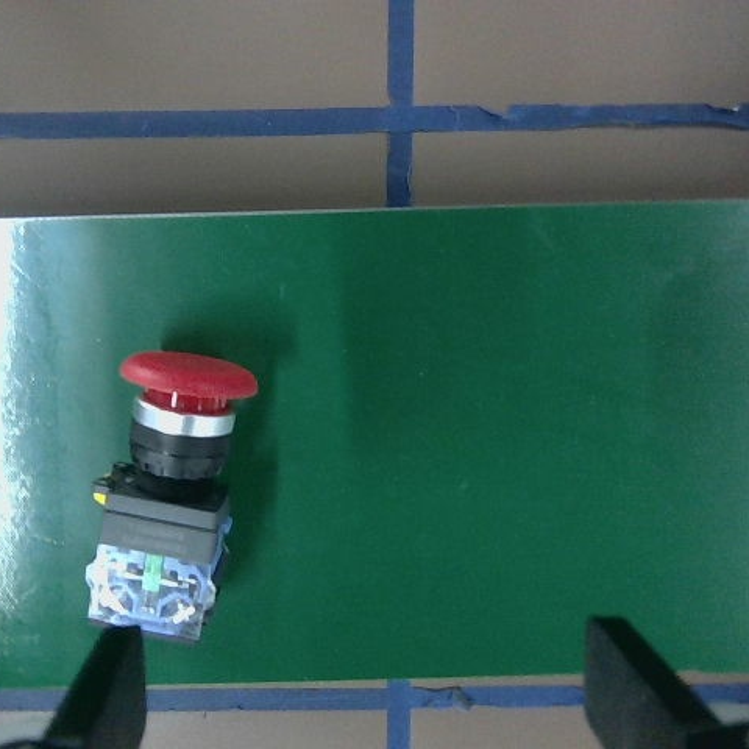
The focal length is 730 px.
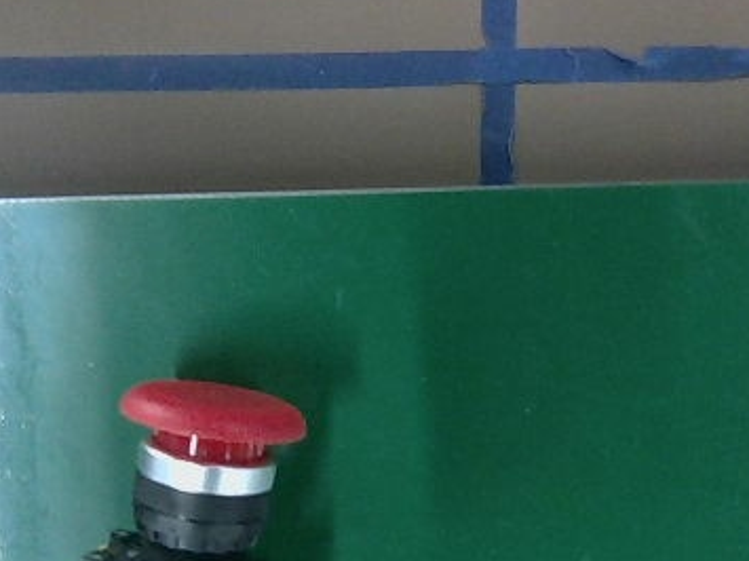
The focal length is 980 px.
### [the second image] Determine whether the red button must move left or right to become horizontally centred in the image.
right

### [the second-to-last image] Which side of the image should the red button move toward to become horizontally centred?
right

